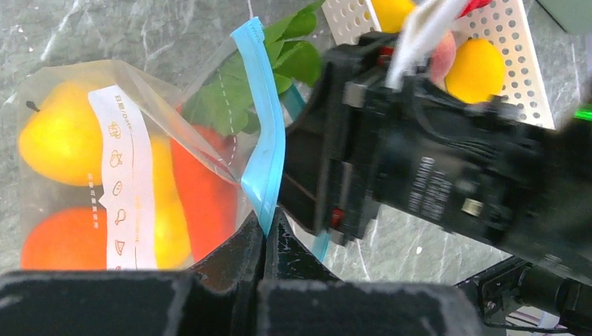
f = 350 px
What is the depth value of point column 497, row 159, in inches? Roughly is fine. That's 6 inches.
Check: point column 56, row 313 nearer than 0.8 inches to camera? no
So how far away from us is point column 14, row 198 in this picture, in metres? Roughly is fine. 0.28 metres from the camera.
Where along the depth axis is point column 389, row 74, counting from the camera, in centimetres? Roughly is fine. 14 centimetres.
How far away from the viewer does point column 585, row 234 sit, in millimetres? It's roughly 118 millimetres from the lens.
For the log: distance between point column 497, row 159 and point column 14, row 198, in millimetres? Straight line: 345 millimetres.
